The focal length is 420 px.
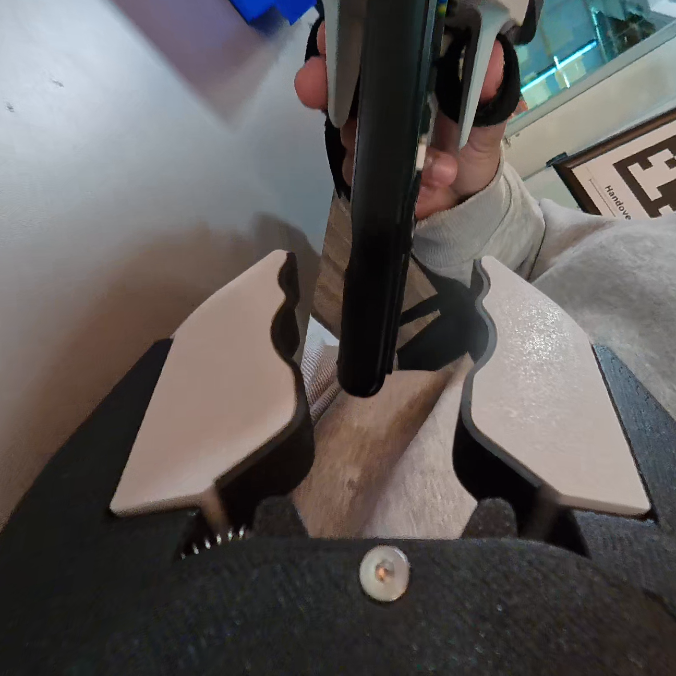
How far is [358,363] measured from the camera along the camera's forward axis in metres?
0.15

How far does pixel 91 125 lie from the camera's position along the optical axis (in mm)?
153

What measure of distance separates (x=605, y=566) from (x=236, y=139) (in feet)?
0.78

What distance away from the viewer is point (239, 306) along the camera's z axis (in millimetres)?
105

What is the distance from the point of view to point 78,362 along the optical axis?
0.12 meters

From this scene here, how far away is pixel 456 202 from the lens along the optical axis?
0.816ft

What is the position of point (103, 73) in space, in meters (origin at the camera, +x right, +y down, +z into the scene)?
(-0.091, -0.106, 0.167)

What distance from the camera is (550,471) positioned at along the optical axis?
6.4 centimetres

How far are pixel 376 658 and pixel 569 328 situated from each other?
72 mm

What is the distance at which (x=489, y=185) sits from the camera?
0.770ft

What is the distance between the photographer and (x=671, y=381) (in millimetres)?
199

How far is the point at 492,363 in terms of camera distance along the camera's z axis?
83 mm

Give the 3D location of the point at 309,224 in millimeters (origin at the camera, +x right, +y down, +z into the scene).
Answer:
(-15, -72, 253)

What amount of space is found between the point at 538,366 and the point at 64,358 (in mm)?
116

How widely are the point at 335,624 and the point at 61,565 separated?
0.04 metres

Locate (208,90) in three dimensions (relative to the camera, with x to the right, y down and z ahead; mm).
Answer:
(-68, -135, 222)
